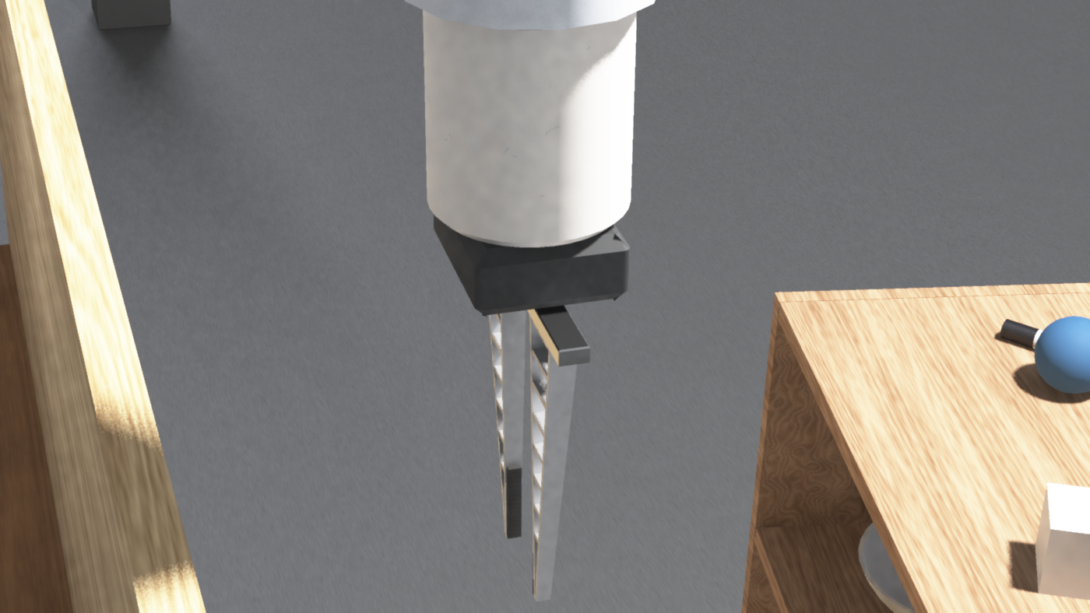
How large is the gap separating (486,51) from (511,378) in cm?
15.2

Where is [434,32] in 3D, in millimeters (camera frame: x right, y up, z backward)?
(-34, 84, -615)

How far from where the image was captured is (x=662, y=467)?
2.749 metres

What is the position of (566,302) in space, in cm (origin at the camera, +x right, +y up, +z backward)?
(0.7, 0.1, -64.9)

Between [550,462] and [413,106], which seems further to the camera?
[413,106]

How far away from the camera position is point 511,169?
62.0cm

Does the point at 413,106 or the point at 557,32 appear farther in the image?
the point at 413,106

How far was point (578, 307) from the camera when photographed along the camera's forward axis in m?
3.135

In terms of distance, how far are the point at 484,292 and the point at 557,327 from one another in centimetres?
2.6

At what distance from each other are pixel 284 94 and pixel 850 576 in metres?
2.499

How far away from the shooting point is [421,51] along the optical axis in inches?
159.12

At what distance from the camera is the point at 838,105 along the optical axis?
3.879 meters

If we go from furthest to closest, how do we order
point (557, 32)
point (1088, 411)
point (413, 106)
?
point (413, 106) > point (1088, 411) > point (557, 32)

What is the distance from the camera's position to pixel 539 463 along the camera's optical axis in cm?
68.7

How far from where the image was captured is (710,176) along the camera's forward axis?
3.573 m

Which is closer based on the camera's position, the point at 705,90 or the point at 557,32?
the point at 557,32

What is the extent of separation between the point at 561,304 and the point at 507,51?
3.63 inches

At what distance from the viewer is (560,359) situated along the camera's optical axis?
24.74 inches

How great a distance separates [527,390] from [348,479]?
34.1 cm

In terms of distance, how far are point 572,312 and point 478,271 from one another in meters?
2.489

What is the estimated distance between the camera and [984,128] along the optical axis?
12.487 feet

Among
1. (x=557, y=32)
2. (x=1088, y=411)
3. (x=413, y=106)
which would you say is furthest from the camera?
(x=413, y=106)

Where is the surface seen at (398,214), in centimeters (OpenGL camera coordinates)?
(-24.7, 15.6, -339.7)
